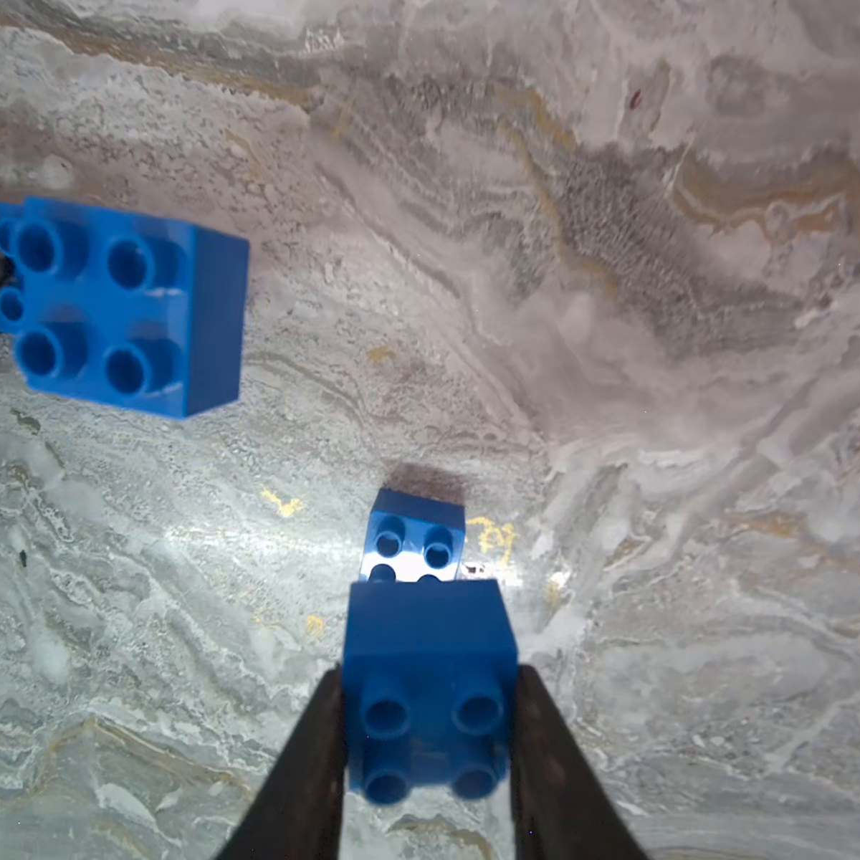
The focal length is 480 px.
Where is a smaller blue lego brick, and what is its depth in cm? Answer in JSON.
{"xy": [429, 664], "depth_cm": 8.6}
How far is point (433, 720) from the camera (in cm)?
8.7
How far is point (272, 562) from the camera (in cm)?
18.3
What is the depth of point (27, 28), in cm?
15.1
